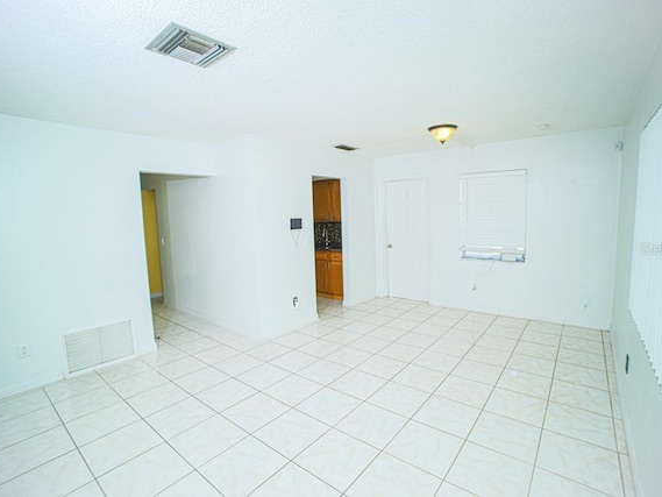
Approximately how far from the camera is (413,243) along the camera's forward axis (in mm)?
5465

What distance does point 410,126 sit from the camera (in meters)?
3.53

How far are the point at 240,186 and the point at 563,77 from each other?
3.19m

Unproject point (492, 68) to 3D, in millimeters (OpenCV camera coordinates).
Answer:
(1049, -1167, 2122)

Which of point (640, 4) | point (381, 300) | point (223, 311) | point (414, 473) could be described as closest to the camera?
point (640, 4)

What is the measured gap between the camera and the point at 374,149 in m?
4.84

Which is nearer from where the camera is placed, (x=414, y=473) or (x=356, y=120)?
(x=414, y=473)

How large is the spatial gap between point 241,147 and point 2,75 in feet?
6.67

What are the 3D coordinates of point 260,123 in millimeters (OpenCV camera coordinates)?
(-703, -1238, 3308)

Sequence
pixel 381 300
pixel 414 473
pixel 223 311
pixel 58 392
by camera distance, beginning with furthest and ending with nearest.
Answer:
pixel 381 300 → pixel 223 311 → pixel 58 392 → pixel 414 473

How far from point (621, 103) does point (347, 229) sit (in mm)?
3451

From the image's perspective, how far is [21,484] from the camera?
197 cm

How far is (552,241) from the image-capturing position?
165 inches

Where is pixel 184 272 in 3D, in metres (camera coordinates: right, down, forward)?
(-2.26, 0.38, 5.17)

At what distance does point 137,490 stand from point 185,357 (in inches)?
72.5

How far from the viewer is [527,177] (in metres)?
4.30

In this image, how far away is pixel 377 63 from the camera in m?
2.03

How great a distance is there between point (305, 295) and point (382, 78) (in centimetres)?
298

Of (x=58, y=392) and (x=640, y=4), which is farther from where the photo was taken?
(x=58, y=392)

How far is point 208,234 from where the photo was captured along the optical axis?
451 cm

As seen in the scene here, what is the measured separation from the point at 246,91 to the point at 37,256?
8.18ft

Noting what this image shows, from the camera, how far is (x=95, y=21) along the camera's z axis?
154cm
